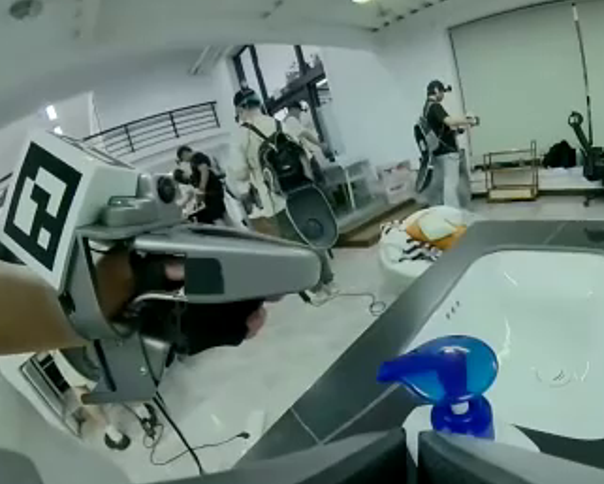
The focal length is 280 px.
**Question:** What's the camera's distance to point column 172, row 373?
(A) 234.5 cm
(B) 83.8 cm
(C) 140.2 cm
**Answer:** A

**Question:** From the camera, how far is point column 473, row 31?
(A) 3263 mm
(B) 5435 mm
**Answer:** A

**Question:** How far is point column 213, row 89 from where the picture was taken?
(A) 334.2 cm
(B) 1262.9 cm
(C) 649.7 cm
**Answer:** C

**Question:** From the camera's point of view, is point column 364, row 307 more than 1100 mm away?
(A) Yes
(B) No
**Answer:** A

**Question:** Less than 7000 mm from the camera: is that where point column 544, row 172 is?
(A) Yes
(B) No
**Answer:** A

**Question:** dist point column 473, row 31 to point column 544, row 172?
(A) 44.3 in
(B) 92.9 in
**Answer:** B

